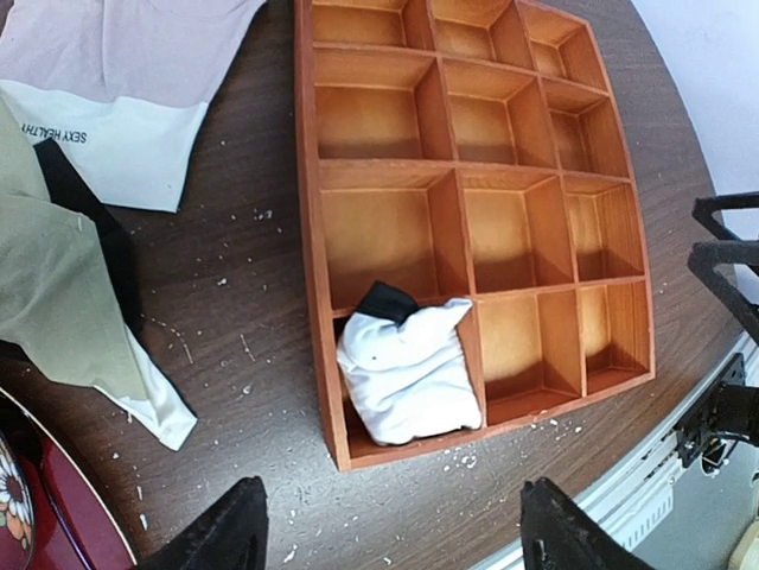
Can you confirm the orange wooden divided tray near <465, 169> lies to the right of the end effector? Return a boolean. true
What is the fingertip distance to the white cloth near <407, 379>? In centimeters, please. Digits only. 13.1
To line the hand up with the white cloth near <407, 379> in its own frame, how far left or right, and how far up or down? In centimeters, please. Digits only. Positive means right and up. [0.7, -5.0]
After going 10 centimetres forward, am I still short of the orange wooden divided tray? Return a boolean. true
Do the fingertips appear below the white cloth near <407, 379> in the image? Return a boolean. true
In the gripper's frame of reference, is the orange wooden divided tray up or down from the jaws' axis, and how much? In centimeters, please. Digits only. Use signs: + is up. 5.9
